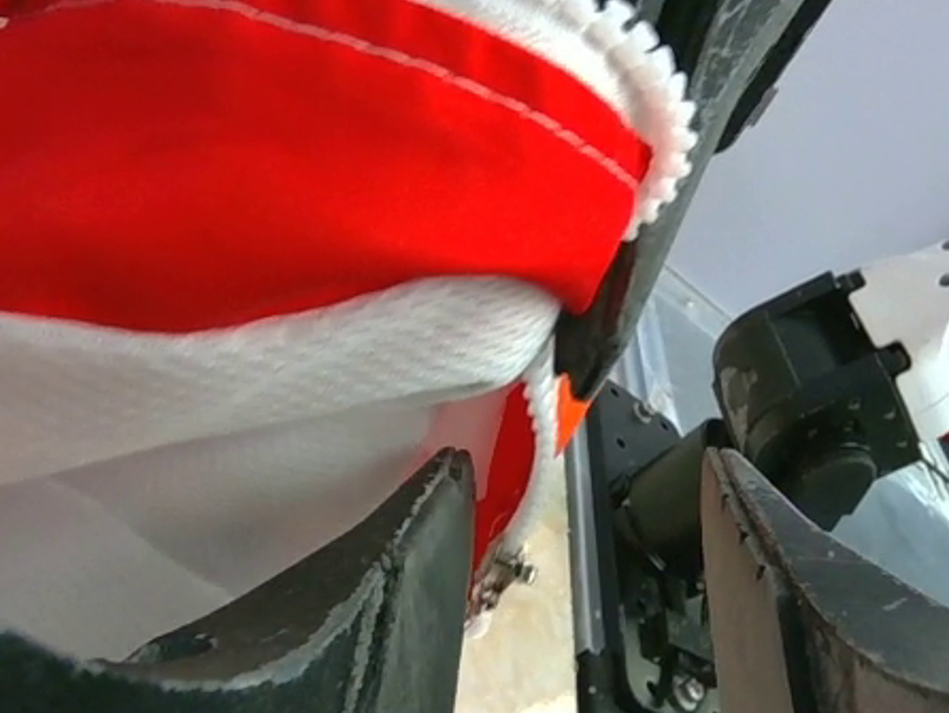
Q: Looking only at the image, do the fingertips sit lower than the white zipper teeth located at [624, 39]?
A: yes
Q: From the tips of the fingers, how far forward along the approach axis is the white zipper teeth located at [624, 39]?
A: approx. 0.008 m
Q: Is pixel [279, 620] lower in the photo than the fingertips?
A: yes
